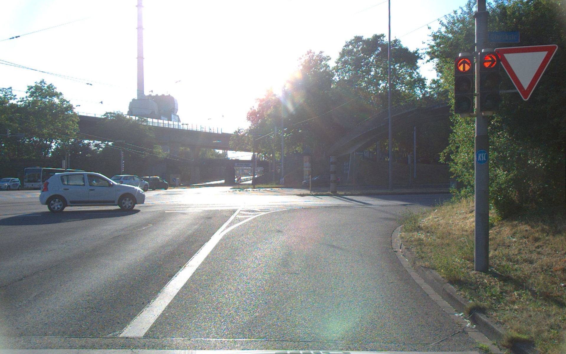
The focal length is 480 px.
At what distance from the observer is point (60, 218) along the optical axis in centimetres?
1618

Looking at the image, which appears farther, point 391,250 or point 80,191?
point 80,191

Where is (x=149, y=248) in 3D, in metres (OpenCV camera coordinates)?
(-2.83, 1.45, 9.76)

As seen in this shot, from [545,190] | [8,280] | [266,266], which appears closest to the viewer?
[8,280]

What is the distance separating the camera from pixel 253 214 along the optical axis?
1776 cm

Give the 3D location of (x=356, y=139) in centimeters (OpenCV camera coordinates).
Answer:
(947, -458, 6548)

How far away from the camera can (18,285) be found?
659 cm

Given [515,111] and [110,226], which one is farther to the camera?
[110,226]

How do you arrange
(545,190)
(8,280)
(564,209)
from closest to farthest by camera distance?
(8,280), (564,209), (545,190)

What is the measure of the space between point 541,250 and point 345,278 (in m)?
3.27

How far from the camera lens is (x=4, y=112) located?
6993 cm

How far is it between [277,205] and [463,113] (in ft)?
52.7

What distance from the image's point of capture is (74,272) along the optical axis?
7337 mm

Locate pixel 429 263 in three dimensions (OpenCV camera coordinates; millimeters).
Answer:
(2262, 1355, 7589)

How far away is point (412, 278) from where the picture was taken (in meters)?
7.23

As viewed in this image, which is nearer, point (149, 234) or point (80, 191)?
point (149, 234)

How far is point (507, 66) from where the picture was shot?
22.5ft

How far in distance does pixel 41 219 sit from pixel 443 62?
13520 millimetres

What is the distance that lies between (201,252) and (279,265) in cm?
204

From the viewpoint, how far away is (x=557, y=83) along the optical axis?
9205 mm

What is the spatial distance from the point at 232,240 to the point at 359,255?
3171 mm

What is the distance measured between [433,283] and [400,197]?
2285cm

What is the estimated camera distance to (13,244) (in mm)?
10465
